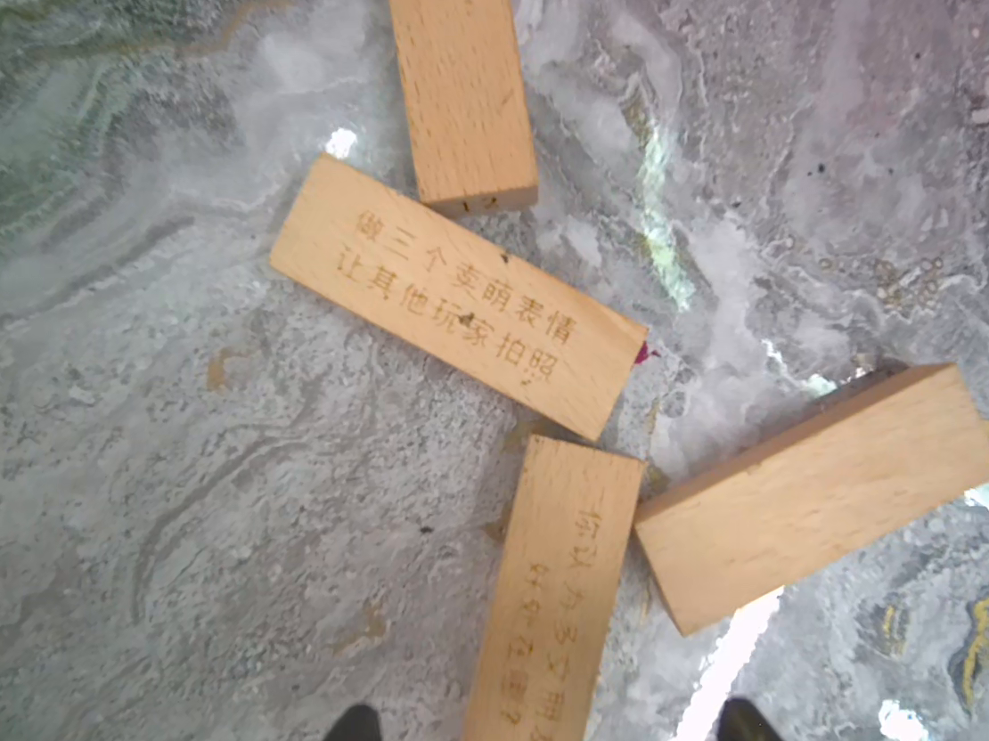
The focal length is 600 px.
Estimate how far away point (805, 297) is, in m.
0.139
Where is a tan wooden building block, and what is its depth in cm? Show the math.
Location: (364, 245)
Opposite edges: (292, 207), (623, 386)
Apparent span = sqrt((623 - 292)^2 + (386 - 207)^2) = 376 px
Actual span: about 7.4 cm
Depth = focal length * actual span / apparent span = 600 * 7.4 / 376 = 11.8 cm
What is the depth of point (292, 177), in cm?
13.4
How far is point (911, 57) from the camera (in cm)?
14.0
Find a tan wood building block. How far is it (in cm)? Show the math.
Location: (893, 452)
Opposite edges: (656, 575), (974, 410)
Apparent span = sqrt((974 - 656)^2 + (575 - 410)^2) = 358 px
Actual span: about 7.4 cm
Depth = focal length * actual span / apparent span = 600 * 7.4 / 358 = 12.4 cm
